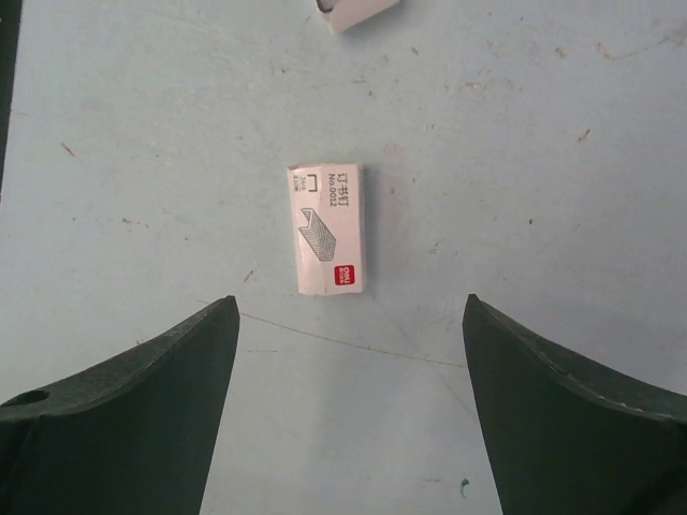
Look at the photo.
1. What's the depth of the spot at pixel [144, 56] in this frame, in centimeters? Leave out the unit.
19.3
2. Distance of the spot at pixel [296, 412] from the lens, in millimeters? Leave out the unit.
232
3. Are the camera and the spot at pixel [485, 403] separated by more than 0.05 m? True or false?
true
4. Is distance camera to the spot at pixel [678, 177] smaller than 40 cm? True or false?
true
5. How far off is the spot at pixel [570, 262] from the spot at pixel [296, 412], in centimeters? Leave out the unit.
15.2
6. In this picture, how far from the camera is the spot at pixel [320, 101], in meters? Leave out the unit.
0.198
